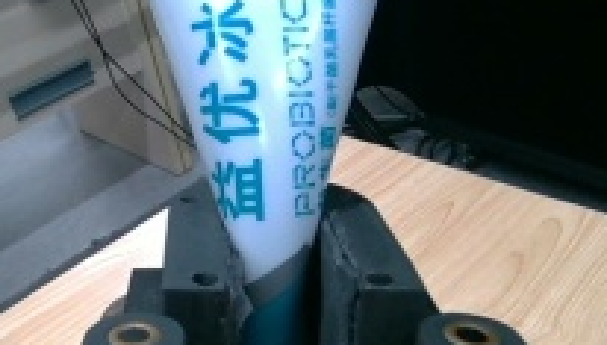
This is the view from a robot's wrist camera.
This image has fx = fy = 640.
**Could you estimate how far the white toothpaste tube near (269, 39) is from the camera?**
8cm

**please estimate depth for point (160, 63)**
157cm

**Which one's further back, point (469, 145) or point (187, 69)?**
Point (469, 145)

**how far away is point (134, 145) from the white toothpaste tube near (269, 39)**
183cm

**How much distance lies between point (546, 187) and point (187, 69), point to point?**
151cm

**Point (134, 145) — depth?**
184cm

